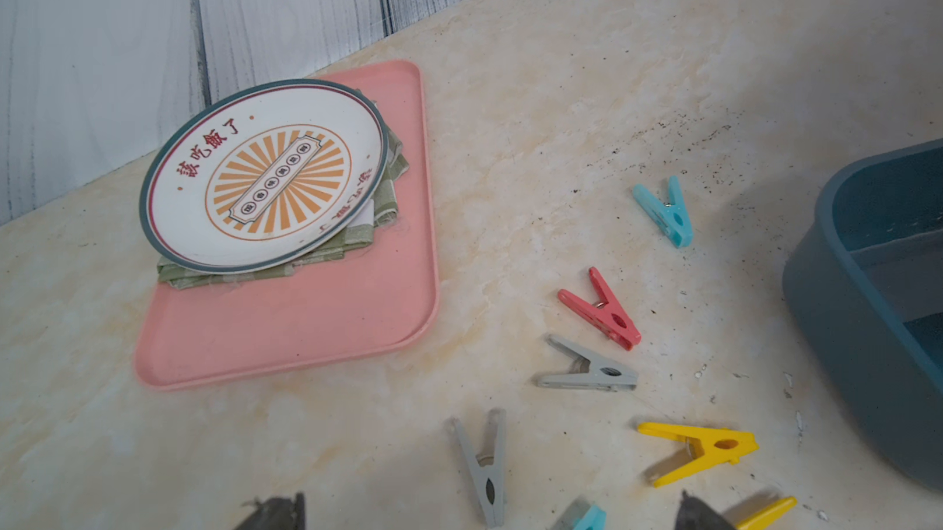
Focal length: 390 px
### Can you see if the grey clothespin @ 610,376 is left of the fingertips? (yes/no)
No.

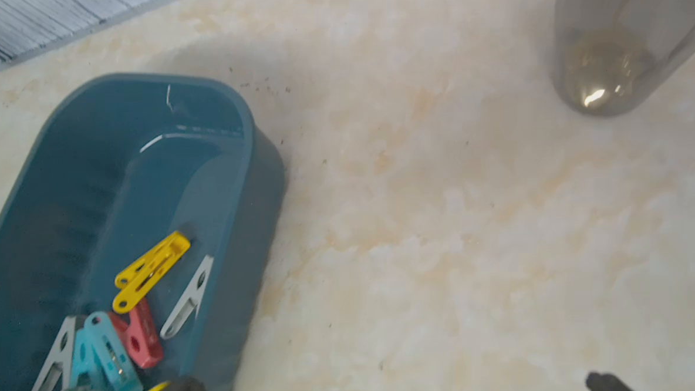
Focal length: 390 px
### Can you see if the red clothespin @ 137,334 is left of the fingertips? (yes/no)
Yes.

